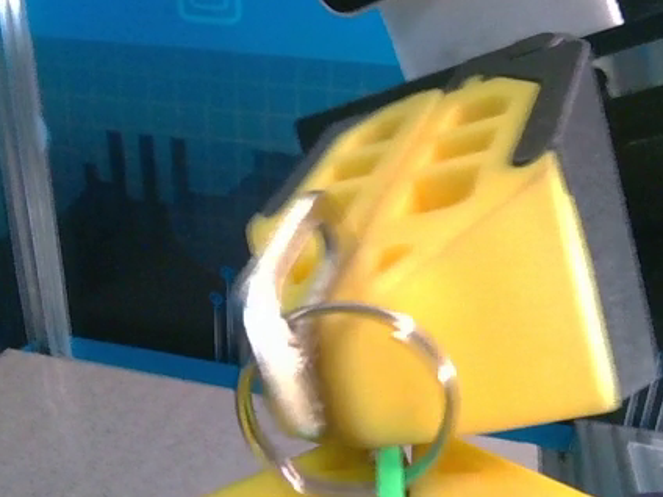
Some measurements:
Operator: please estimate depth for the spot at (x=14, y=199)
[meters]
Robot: I'd say 0.813 meters.
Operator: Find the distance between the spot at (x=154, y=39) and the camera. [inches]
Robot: Maybe 28.3 inches.
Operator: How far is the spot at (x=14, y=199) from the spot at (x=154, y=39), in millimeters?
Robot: About 283 millimeters apart.
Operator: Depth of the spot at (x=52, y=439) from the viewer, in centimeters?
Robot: 68.9 centimeters.
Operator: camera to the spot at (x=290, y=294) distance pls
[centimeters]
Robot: Looks like 7.6 centimeters.
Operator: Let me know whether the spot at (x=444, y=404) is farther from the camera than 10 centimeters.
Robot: No
